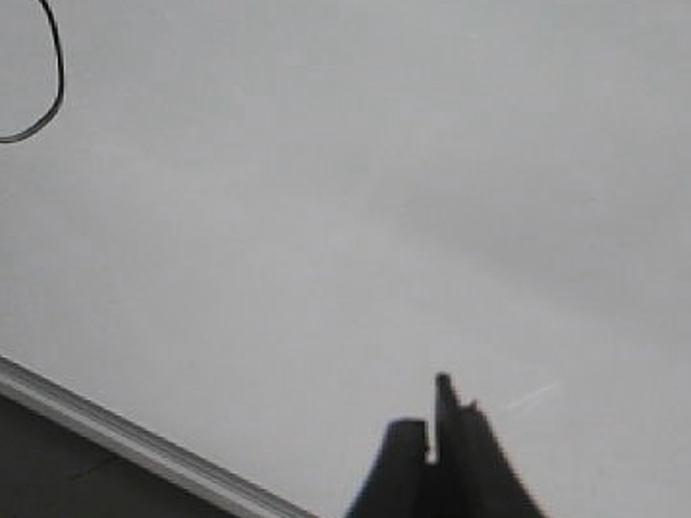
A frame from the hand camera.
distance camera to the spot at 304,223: 36.1 centimetres.
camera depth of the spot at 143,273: 40.3 centimetres.
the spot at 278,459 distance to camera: 40.5 centimetres.
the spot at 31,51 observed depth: 39.1 centimetres.
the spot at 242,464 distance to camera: 41.7 centimetres.
